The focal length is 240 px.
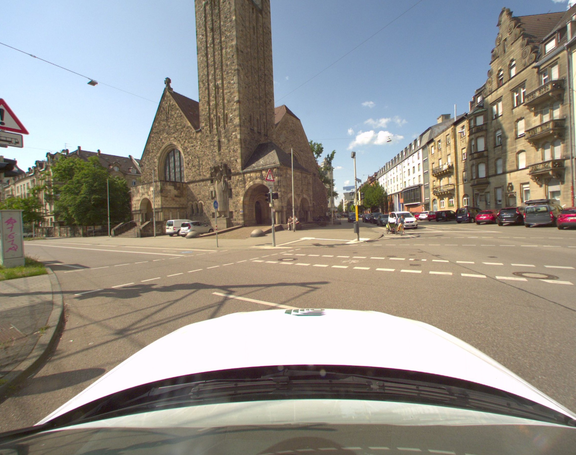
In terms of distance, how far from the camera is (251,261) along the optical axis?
933 centimetres

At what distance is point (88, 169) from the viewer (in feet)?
124

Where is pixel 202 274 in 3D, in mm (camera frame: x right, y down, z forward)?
(-2509, 1347, 7457)

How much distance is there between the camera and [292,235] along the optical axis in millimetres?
19960

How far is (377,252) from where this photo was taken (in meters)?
10.1

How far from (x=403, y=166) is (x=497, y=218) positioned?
4853 centimetres

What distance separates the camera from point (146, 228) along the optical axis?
29.9 metres

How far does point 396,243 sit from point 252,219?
19592 mm

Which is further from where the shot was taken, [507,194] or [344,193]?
[507,194]

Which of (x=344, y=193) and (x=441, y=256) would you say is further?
(x=344, y=193)

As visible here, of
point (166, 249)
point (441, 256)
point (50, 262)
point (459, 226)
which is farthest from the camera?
point (459, 226)

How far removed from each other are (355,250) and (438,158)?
44739 millimetres

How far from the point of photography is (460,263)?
7178 mm

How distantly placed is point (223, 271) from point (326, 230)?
16.9m

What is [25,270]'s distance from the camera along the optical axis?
8576 mm

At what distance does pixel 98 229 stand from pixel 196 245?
31.7m

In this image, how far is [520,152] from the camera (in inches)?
1023

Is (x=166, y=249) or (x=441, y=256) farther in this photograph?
(x=166, y=249)

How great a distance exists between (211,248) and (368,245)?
922 centimetres

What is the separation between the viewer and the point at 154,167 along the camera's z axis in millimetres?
38140

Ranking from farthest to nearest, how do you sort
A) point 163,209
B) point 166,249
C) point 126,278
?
point 163,209 > point 166,249 > point 126,278

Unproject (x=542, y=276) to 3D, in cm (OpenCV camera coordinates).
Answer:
(583, 110, 532)

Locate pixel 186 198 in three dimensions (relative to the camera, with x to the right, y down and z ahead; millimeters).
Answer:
(-13728, -4045, 34175)
